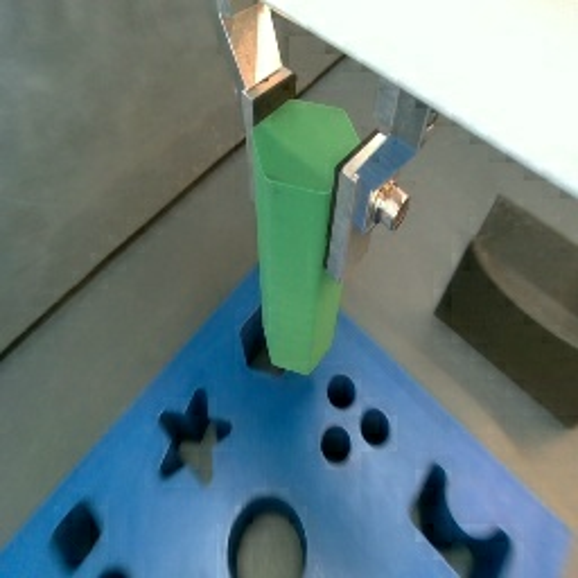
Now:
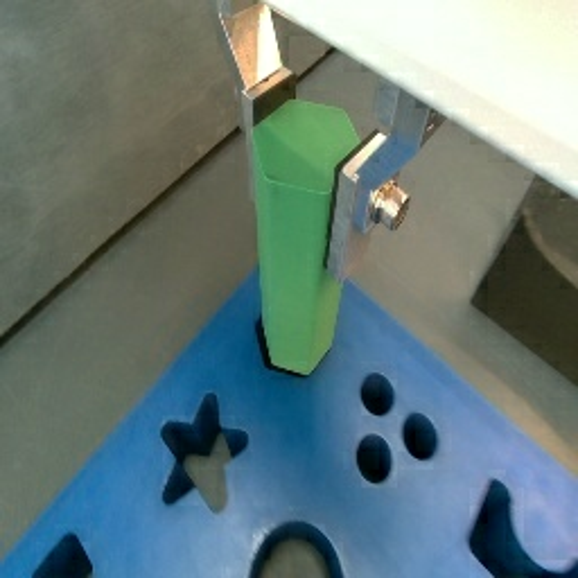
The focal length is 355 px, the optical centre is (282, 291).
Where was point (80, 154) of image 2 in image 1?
[89, 175]
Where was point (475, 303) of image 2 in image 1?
[437, 314]
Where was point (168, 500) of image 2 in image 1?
[163, 475]
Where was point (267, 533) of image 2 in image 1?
[245, 503]
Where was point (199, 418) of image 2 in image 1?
[191, 410]
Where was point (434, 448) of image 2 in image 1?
[386, 436]
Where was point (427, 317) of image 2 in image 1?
[395, 326]
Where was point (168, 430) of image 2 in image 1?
[164, 418]
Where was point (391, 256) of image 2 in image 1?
[366, 270]
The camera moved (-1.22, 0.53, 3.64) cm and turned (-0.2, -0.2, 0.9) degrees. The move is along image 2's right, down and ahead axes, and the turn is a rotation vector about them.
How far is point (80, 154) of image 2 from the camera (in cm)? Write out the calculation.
Match in image 1: (89, 175)
Lens distortion: small, but non-square pixels can throw off triangulation
Estimated depth: about 28.1 cm
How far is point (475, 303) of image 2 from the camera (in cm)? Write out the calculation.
Match in image 1: (437, 314)
Lens distortion: small
With the camera's turn undone = (437, 314) rotated by (0.2, 0.2, -0.9) degrees = (439, 310)
Parallax in x = 439 - 475 = -36 px
Pixels from centre = 439 - 282 = 157 px
Depth = (focal length * move right - pixels from centre * move ahead) / parallax = (355 * (-1.22) - 157 * 3.64) / (-36) = (-433.1 - 571.48) / (-36) = -1004.58 / (-36) = 27.9 cm
